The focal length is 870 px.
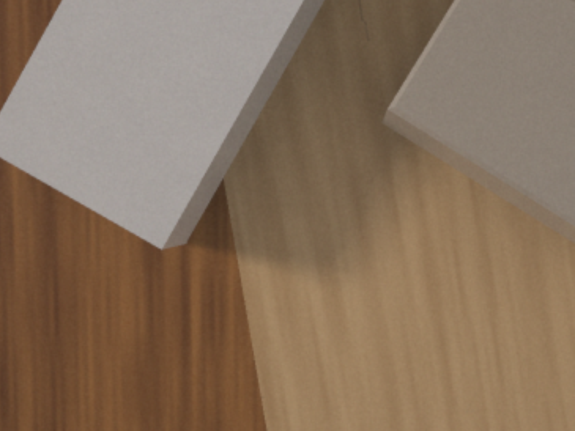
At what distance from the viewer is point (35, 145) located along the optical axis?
19.3 cm

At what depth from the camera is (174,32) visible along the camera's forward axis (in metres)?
0.191

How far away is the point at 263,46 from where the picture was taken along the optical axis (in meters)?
0.190

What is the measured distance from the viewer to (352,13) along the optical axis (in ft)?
0.710

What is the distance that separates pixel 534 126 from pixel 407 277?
54 mm

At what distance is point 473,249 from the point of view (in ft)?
0.705

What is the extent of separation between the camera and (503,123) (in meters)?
0.182

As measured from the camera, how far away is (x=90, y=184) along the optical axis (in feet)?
0.631

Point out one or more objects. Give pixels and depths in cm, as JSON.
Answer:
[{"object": "block", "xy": [552, 106], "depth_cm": 18.2}]

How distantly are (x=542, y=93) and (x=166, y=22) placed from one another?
0.082 metres

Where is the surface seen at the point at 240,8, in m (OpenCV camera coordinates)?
(-0.010, -0.044, 0.190)

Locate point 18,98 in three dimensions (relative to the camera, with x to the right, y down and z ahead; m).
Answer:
(-0.057, -0.025, 0.193)

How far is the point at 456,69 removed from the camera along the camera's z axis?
7.20 inches
